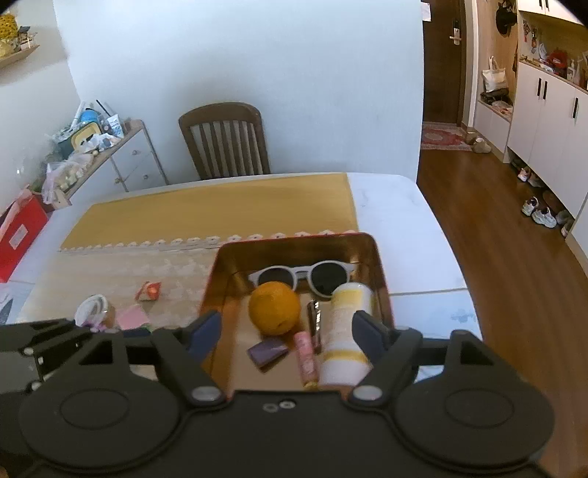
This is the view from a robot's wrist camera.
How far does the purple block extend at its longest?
0.038 m

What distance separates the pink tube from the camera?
0.247 m

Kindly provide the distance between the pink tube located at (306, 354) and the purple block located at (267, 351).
0.038 m

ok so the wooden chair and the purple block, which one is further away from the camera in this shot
the wooden chair

